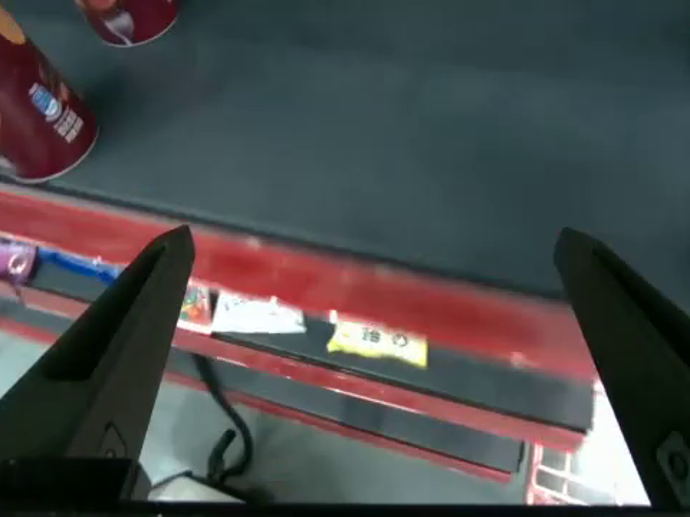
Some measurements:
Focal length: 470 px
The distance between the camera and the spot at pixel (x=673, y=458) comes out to 80 millimeters.
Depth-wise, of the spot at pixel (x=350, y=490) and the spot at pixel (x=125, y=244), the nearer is the spot at pixel (x=125, y=244).
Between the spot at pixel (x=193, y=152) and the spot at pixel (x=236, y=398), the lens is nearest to the spot at pixel (x=193, y=152).
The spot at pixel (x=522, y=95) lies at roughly 273 millimeters from the camera.
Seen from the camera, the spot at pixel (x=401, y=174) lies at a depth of 257 millimeters.
